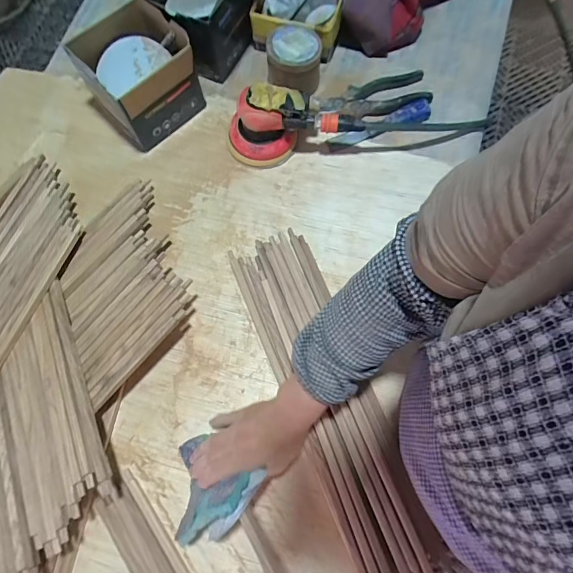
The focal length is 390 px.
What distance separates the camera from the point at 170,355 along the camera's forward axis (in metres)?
0.535

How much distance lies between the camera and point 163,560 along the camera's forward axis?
1.499 ft

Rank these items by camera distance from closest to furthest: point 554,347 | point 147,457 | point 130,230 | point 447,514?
point 554,347 < point 447,514 < point 147,457 < point 130,230

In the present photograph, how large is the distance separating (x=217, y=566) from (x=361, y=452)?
21.3 cm

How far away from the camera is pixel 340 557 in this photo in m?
0.453

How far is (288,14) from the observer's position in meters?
0.628

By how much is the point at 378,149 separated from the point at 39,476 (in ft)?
2.018

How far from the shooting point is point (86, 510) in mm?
483

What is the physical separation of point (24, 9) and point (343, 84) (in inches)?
65.40

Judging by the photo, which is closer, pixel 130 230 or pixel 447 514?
pixel 447 514

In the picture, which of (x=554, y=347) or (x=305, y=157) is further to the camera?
(x=305, y=157)

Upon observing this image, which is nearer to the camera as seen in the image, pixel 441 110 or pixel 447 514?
pixel 447 514

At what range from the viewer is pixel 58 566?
458 millimetres

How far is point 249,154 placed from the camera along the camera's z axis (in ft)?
1.932

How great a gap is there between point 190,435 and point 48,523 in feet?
0.557

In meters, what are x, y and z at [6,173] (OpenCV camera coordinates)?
(-0.427, -0.172, 0.602)

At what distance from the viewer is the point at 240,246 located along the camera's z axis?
56.9cm

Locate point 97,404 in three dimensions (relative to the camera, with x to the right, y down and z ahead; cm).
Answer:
(-22.7, 14.2, 47.3)

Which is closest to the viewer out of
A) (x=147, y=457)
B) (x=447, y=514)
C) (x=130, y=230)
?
(x=447, y=514)

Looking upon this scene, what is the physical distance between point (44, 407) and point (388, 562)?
435 mm

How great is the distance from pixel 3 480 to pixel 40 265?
26.2 centimetres

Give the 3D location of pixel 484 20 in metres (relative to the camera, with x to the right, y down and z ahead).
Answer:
(0.321, -0.431, 0.639)

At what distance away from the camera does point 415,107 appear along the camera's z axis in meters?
0.593
